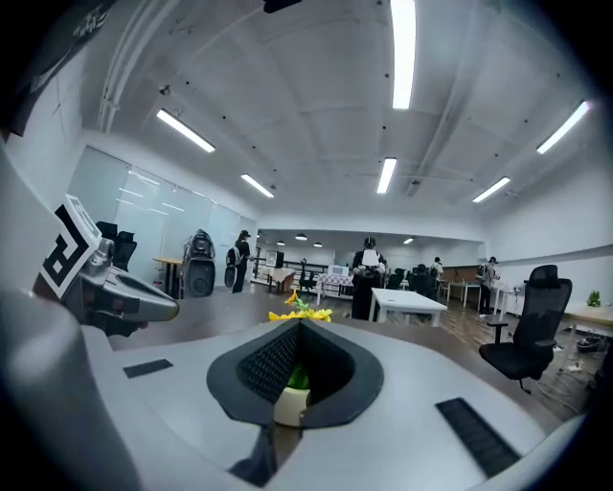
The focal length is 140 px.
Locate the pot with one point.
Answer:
(289,404)

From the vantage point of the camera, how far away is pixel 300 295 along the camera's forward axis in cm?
388.1
